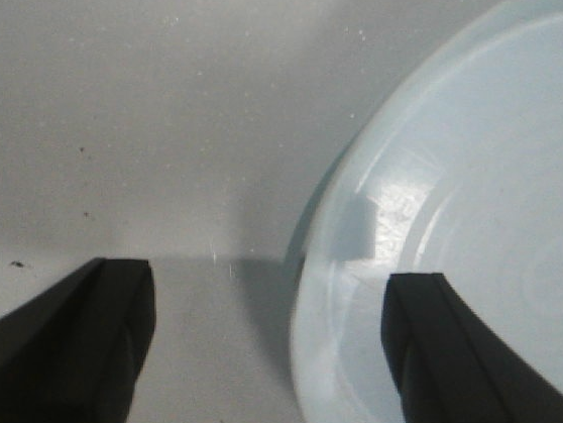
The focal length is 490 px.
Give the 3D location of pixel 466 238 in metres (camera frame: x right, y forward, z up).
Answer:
(0.056, 0.150, -0.008)

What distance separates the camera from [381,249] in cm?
14.7

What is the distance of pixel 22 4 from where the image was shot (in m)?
0.11

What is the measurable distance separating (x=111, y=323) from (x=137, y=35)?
0.07 m

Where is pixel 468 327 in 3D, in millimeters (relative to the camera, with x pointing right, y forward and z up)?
(34, 93, -21)

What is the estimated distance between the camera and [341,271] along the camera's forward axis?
0.15 m

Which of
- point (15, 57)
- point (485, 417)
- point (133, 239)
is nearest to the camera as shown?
point (485, 417)

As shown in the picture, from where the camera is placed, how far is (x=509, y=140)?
0.14m

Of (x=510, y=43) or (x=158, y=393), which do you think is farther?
(x=158, y=393)

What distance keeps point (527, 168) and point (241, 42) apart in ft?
0.29

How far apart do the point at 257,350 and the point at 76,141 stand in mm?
80

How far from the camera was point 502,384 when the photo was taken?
7.8 cm

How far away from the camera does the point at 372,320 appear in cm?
15.4

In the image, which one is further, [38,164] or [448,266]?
[448,266]

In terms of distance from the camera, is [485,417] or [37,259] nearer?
[485,417]

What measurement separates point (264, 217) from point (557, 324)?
10.7 cm

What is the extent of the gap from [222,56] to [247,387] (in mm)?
100

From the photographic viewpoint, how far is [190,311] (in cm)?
14.6

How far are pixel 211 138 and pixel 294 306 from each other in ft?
0.18

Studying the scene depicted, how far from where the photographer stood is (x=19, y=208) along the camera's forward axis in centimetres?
12.8

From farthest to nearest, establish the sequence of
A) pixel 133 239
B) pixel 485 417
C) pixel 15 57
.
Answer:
pixel 133 239 → pixel 15 57 → pixel 485 417

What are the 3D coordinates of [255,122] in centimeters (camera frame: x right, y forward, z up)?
(-0.7, 12.9, 2.3)

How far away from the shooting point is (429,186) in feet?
0.47
